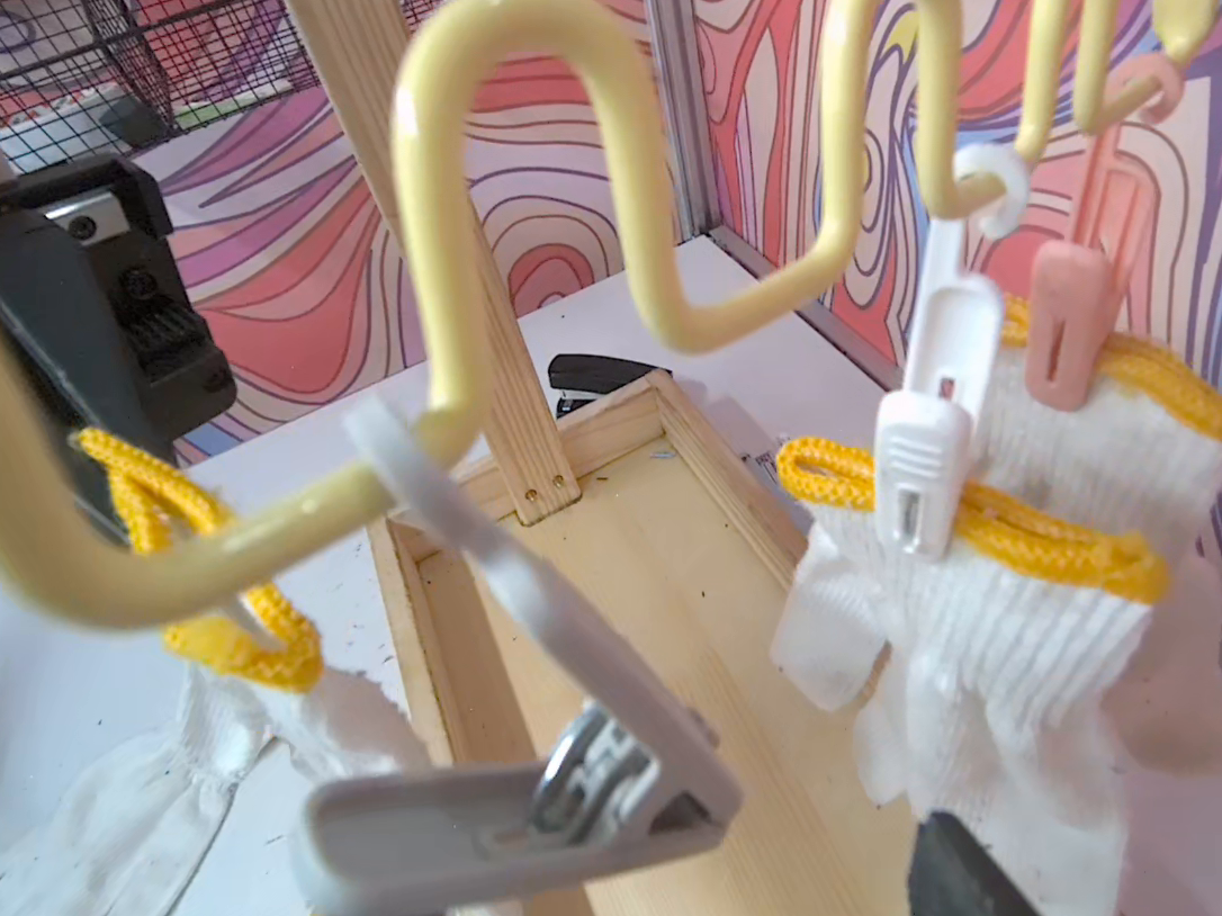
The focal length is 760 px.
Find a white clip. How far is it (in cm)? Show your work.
Location: (928, 415)
Opposite edges: (898, 547), (965, 271)
Span in the image = √((965 - 898)² + (547 - 271)²) = 284 px
Actual span ≈ 5.1 cm
Depth = focal length × actual span / span in the image = 760 × 5.1 / 284 = 13.6 cm
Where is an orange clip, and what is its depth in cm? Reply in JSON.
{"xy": [1086, 266], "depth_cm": 15.4}
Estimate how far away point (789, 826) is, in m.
0.386
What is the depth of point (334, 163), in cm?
68.3
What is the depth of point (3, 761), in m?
0.500
